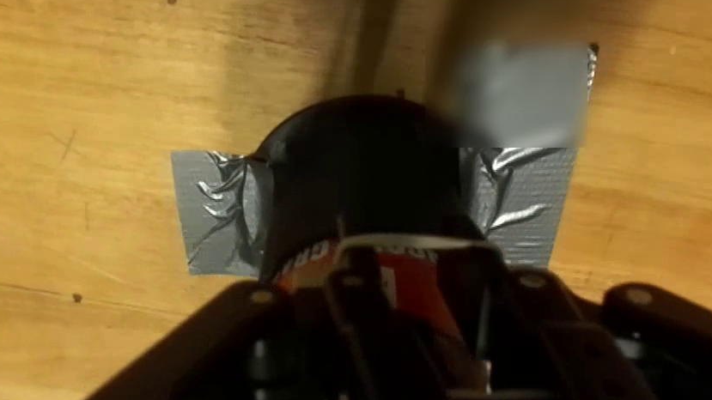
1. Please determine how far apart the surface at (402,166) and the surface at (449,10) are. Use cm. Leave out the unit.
5.9
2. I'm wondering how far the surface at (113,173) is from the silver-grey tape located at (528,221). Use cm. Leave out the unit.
18.1
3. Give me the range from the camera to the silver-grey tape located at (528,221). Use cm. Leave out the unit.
28.1
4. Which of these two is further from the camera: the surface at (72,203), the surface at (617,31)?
surface at (72,203)
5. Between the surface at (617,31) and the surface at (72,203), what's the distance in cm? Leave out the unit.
23.4
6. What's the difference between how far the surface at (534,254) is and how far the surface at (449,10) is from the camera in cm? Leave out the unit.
6.6
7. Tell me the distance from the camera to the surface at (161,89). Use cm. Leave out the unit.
24.3
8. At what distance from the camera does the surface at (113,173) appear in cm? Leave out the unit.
26.7
